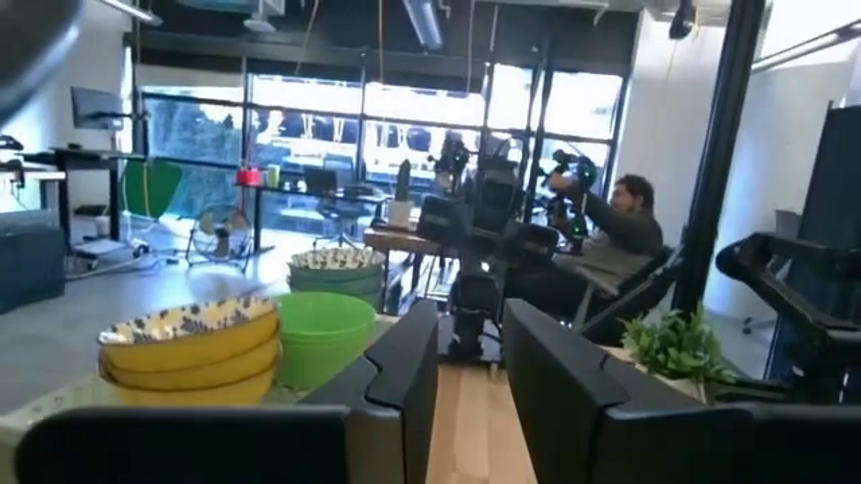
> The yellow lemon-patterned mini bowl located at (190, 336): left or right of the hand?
left
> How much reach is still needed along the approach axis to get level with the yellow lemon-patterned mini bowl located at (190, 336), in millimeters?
137
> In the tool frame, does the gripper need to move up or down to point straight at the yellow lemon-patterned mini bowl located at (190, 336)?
down
